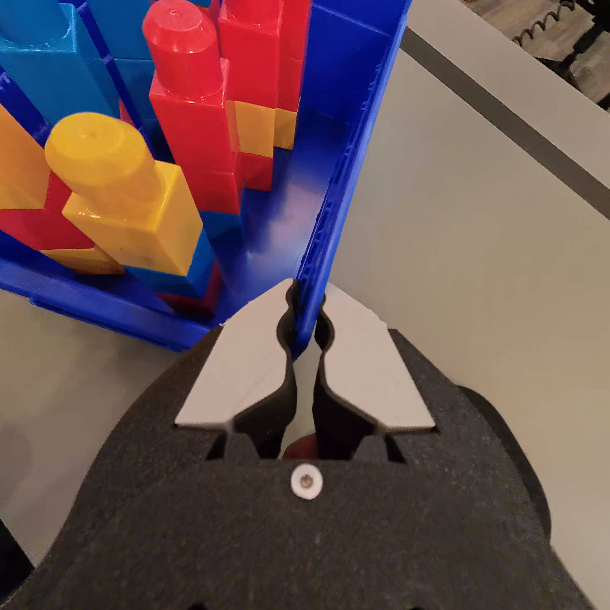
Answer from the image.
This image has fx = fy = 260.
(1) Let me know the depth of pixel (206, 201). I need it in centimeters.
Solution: 16.0 cm
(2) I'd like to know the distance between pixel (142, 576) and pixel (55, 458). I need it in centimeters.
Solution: 18.5 cm
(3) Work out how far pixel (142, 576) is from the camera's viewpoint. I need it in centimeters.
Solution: 3.8 cm
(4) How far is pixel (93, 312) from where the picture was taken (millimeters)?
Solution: 128 mm
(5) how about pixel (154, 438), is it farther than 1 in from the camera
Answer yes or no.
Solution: yes
